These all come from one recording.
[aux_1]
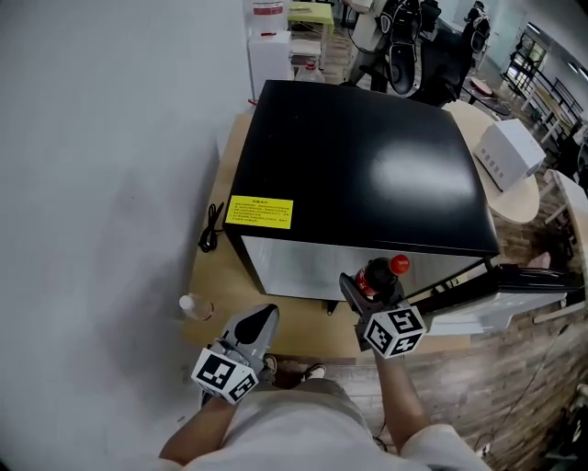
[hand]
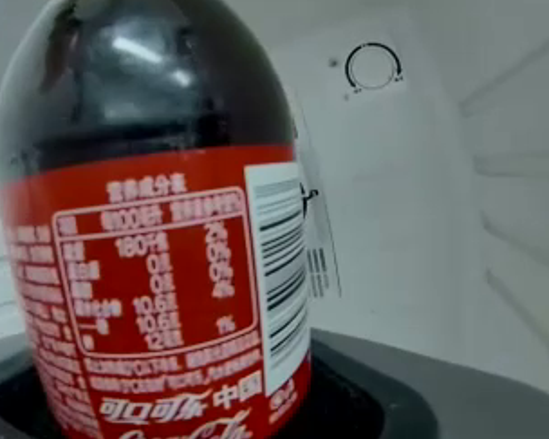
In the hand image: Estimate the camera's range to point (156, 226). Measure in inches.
1.6 inches
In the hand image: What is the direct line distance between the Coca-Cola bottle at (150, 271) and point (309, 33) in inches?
9.9 inches
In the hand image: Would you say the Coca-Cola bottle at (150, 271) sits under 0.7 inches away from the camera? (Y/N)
N
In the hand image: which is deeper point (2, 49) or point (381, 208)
Point (381, 208)
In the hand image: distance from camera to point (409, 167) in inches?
9.0 inches
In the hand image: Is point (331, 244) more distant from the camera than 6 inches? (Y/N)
Y
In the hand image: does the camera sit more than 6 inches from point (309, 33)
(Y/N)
Y
